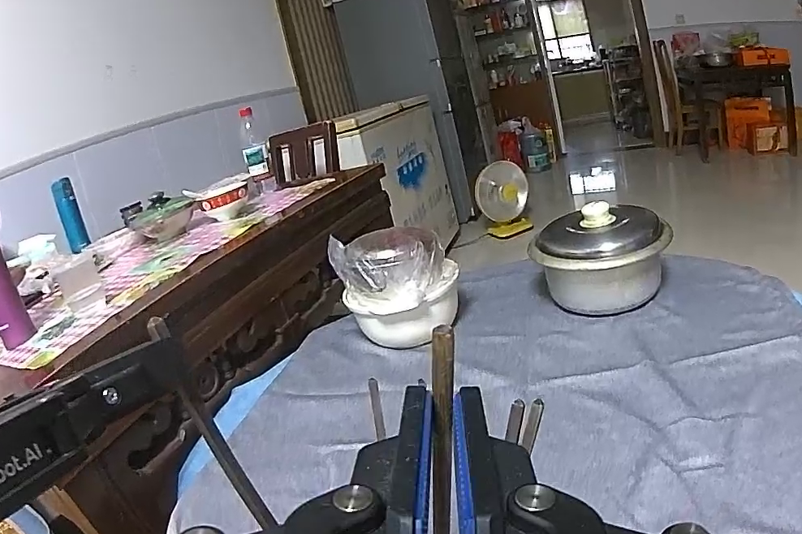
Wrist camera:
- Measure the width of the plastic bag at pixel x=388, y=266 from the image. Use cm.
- That'd be about 15cm.
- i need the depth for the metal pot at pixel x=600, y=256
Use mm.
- Somewhere near 656mm.
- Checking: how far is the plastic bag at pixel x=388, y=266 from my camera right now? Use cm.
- It's 70cm away.
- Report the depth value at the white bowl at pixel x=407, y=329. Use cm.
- I'd say 72cm.
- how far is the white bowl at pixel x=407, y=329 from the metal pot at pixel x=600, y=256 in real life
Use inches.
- About 12in.
